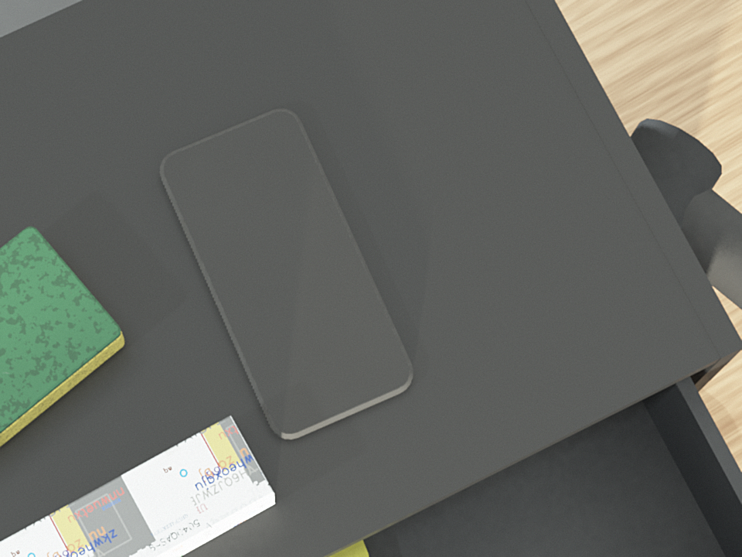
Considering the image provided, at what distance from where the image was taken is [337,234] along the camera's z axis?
106.9 centimetres

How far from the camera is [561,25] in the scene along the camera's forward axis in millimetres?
1107

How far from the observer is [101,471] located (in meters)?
1.045

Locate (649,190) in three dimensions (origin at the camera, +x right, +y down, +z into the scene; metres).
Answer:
(0.142, -0.045, 1.088)

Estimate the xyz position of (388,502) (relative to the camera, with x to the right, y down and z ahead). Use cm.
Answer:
(0.9, 10.9, 104.7)

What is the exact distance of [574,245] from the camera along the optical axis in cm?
108.0

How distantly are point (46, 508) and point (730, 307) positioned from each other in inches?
33.50

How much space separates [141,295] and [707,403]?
2.557 feet

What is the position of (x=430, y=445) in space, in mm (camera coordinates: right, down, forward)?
(29, 82, 1054)

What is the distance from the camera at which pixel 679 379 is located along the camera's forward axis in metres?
1.073

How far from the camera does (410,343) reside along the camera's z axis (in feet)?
3.497

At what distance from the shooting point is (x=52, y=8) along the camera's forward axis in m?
2.429

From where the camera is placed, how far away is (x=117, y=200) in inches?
42.41

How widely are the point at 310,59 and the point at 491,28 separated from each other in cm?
9.5

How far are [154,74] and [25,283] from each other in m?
0.134

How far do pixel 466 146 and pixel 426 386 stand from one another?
126mm

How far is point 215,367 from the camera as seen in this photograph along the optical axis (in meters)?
1.059

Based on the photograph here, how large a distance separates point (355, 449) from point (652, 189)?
0.661ft
